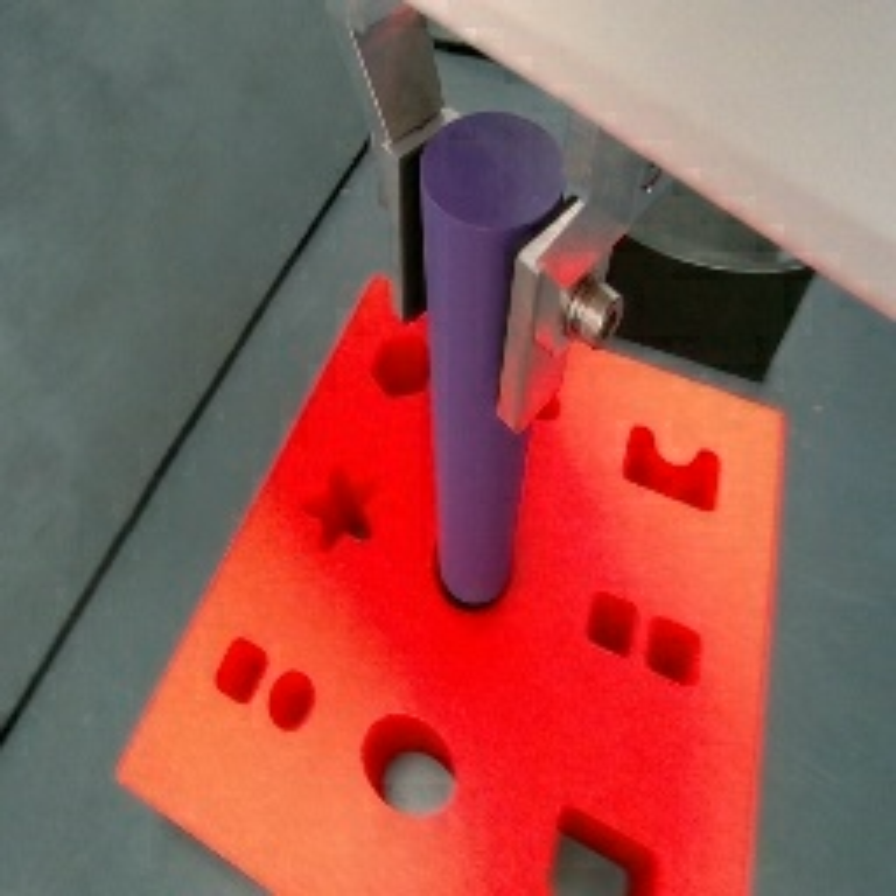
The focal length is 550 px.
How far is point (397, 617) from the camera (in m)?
0.237
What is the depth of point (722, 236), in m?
0.378
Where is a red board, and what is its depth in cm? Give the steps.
Position in the image: (614, 698)
Endpoints: (228, 555), (762, 724)
Size in pixels = sqrt((762 - 228)**2 + (724 - 555)**2) = 560 px
Actual size ~ 23.1 cm
Depth = focal length * actual size / size in pixels = 550 * 23.1 / 560 = 22.7 cm
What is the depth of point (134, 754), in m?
0.219
